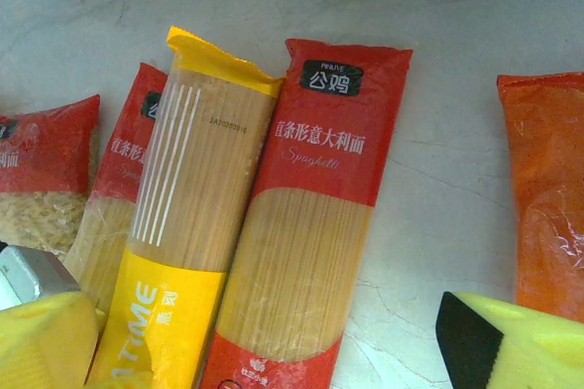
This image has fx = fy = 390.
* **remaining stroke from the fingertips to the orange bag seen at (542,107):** 13 cm
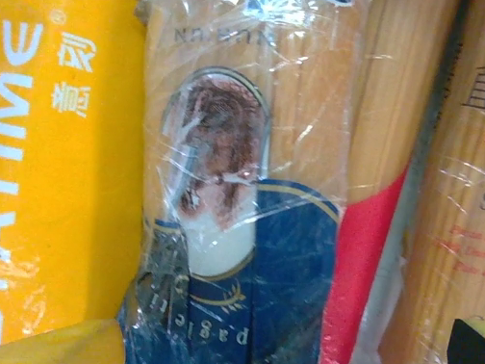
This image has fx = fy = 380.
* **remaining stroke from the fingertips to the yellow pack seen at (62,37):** 4 cm
